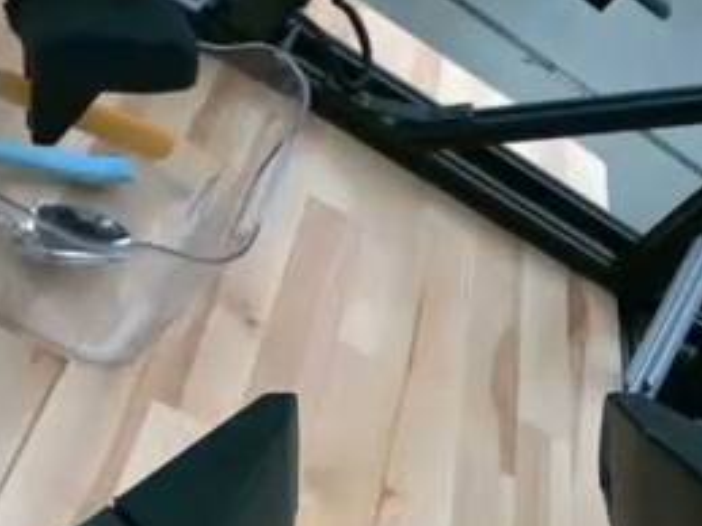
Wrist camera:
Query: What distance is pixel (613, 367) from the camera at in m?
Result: 0.657 m.
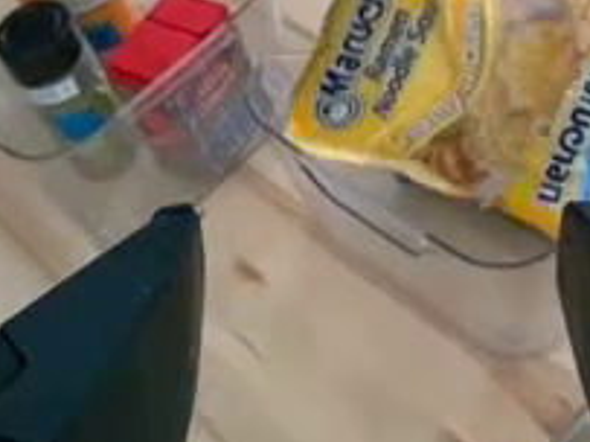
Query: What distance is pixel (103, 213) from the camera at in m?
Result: 0.549 m.
